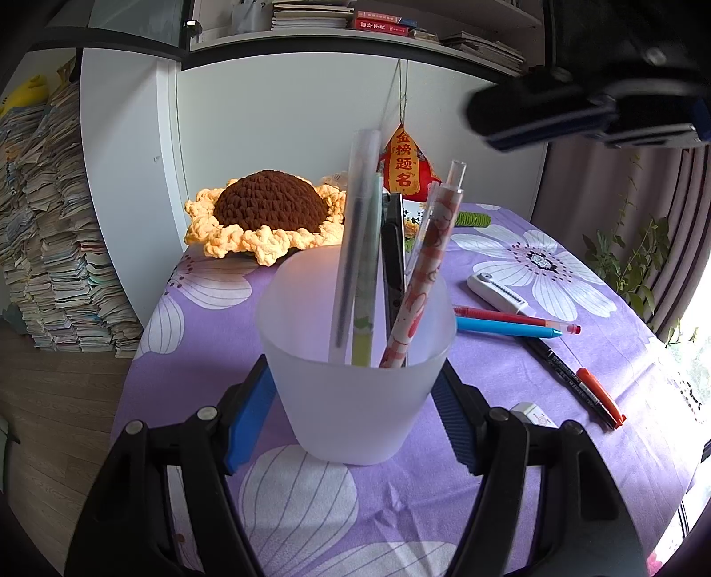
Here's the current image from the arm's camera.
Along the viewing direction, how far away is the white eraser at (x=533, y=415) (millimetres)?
139 mm

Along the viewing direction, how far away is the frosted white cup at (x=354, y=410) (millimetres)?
86 mm

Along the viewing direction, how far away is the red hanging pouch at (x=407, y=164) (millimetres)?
502 mm

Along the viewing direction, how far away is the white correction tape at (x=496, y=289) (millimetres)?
240 mm

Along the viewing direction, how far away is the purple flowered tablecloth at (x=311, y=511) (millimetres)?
103 mm

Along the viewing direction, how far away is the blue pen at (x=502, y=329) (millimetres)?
197 mm

